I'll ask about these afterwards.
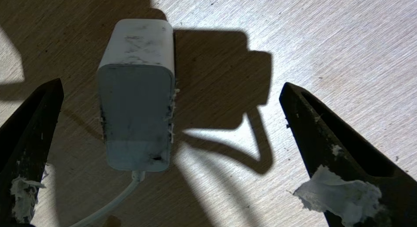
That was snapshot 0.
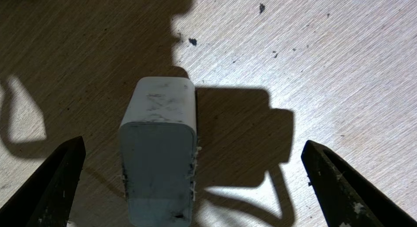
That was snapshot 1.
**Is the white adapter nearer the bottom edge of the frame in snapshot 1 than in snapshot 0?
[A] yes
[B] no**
[A] yes

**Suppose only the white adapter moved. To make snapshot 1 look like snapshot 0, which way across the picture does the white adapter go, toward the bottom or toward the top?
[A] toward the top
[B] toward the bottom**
[A] toward the top

